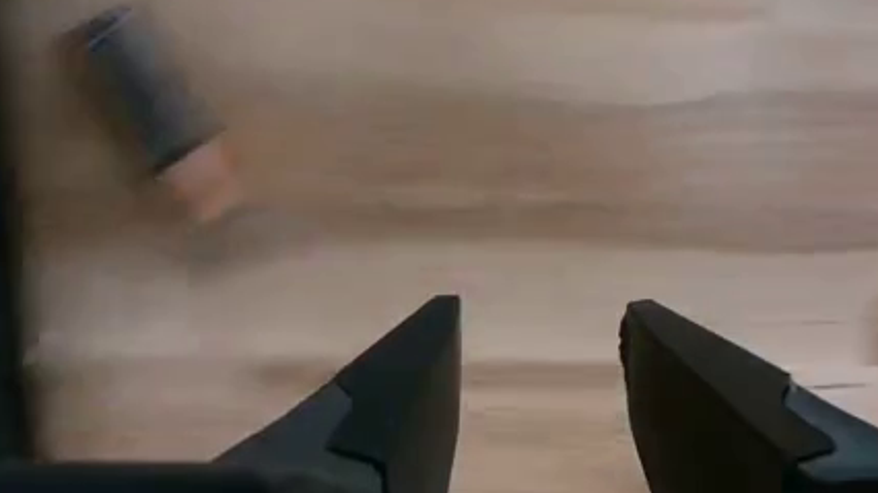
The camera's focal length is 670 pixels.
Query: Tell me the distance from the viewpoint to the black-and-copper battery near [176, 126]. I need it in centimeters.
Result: roughly 15.1 cm
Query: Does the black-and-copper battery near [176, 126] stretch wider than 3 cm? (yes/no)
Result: no
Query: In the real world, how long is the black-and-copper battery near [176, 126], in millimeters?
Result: roughly 50 mm
